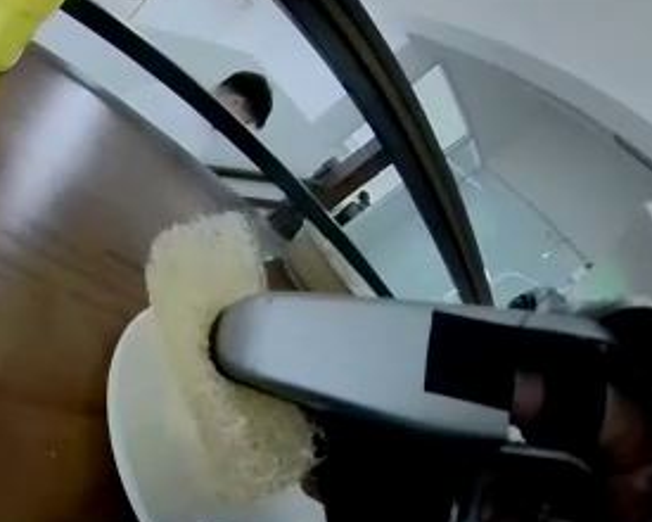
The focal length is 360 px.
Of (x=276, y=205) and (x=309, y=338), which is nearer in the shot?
(x=309, y=338)

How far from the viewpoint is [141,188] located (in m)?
0.250

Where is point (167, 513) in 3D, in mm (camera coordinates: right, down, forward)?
(-49, 87, 95)

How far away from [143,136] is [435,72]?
397.4 centimetres

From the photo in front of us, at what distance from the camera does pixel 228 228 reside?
0.115 m

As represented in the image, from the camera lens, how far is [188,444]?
0.124m

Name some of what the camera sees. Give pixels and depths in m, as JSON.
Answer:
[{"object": "sponge", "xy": [240, 433], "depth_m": 0.093}]

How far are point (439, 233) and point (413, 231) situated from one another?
3.794 meters

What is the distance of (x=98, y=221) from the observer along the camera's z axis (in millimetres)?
175

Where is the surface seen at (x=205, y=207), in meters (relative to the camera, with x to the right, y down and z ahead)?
(-0.113, -0.056, 0.346)

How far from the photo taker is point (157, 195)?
0.267 metres

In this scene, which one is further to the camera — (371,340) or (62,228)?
(62,228)

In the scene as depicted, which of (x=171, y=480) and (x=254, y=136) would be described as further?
(x=254, y=136)

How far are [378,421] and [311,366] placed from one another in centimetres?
2.0

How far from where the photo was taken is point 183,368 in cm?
9.4

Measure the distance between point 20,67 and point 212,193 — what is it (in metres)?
0.230

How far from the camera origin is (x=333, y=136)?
141.19 inches

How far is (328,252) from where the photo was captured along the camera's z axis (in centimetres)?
50.1
